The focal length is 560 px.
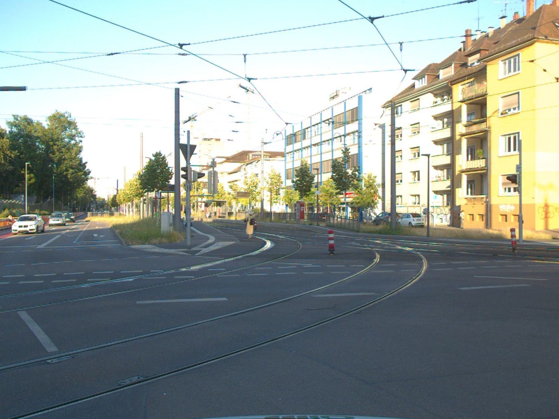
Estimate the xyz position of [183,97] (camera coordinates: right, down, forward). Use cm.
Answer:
(-569, -633, 3358)

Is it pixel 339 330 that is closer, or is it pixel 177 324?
pixel 339 330

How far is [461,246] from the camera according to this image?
22.8 m

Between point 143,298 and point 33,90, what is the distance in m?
11.9

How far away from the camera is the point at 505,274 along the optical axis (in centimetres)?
1263

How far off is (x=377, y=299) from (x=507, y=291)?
8.26 ft

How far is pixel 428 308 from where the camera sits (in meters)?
8.72

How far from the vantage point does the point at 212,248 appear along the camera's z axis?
22.3 m

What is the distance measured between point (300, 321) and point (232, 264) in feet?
27.5

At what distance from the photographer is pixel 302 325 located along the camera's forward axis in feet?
25.1

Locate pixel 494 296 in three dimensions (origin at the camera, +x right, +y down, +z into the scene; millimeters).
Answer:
(3691, 1425, 9681)

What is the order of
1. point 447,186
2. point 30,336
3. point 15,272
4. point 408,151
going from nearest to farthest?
point 30,336 < point 15,272 < point 447,186 < point 408,151

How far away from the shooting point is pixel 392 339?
6.81 m

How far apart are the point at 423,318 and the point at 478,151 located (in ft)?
160

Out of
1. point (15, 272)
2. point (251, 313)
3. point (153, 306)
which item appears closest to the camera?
point (251, 313)

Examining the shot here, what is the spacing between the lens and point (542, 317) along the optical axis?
7832 mm

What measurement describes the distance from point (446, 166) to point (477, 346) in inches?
2384

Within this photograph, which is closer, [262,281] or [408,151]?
[262,281]

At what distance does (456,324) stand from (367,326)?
119 cm

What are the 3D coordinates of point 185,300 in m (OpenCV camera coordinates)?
(-1.60, 1.48, 9.60)

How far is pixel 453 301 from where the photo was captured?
9279 mm

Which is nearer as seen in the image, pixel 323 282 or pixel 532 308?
pixel 532 308

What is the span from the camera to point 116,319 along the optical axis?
8.03 meters
